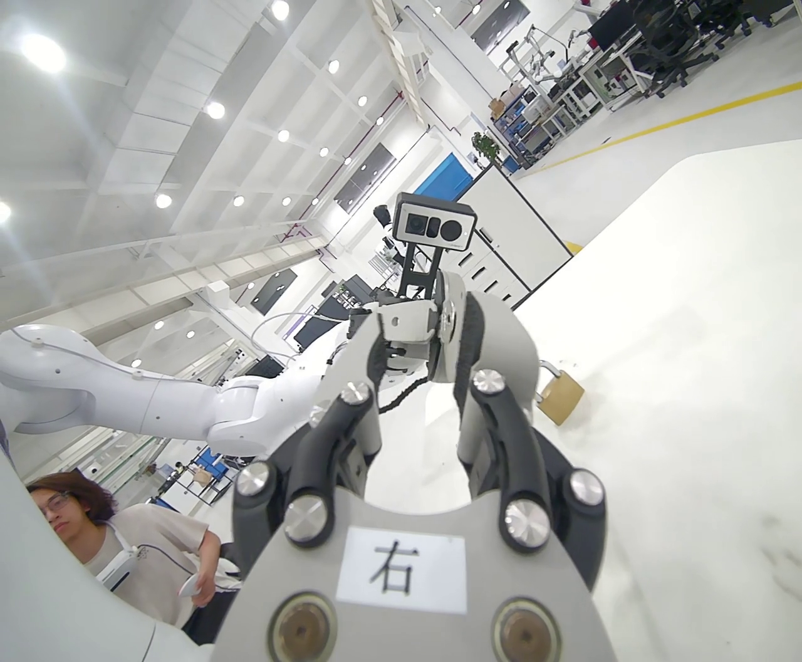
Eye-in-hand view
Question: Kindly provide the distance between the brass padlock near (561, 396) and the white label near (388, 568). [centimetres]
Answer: 28.2 centimetres

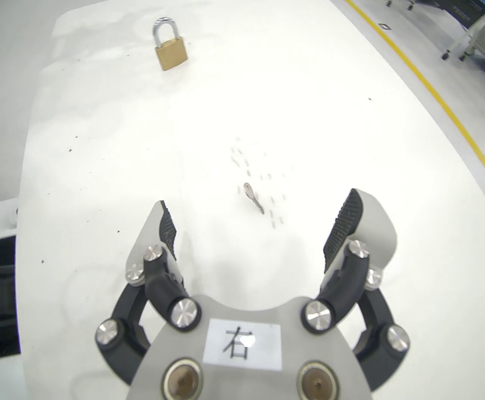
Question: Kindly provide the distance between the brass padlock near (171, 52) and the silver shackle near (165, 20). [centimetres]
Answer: 3.9 centimetres

